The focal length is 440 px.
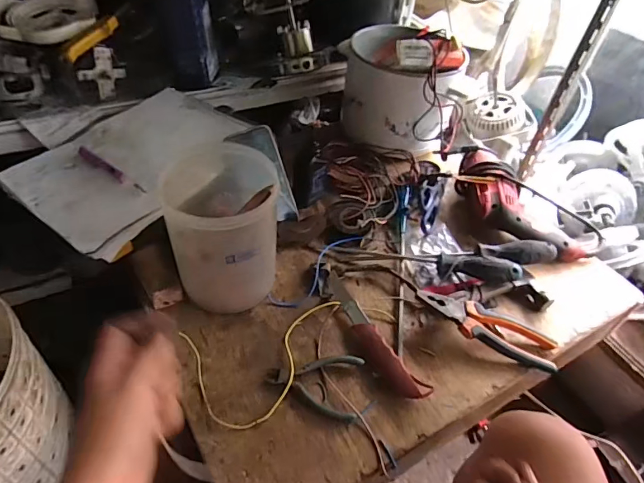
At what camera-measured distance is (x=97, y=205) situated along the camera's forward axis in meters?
0.582

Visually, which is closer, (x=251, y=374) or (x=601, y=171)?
(x=251, y=374)

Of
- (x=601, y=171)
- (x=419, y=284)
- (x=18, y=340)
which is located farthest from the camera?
(x=601, y=171)

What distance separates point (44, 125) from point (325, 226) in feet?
1.510

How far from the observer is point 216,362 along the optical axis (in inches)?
20.97

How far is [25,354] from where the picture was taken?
478mm

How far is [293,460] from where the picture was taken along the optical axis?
46.3 centimetres

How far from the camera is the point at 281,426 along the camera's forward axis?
48.7cm

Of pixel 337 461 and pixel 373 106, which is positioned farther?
pixel 373 106

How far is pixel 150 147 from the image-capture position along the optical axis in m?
0.644

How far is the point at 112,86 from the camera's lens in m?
0.738

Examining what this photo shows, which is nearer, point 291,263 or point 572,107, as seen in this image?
point 291,263

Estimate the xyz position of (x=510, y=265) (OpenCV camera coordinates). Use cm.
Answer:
(25.9, 3.4, 60.8)

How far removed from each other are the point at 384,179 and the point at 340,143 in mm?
116

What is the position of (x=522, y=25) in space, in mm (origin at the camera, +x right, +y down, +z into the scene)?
(492, -527, 1079)

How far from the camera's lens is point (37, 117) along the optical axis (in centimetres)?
68.8

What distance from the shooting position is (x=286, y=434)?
18.96 inches

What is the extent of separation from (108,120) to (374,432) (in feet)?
1.987

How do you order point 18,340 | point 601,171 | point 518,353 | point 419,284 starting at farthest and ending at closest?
point 601,171 → point 419,284 → point 518,353 → point 18,340

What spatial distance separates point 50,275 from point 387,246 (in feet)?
2.311

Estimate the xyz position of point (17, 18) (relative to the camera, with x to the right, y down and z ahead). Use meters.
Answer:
(-0.476, -0.348, 0.689)

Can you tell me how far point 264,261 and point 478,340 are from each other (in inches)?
11.48

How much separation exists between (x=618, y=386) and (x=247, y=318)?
646mm
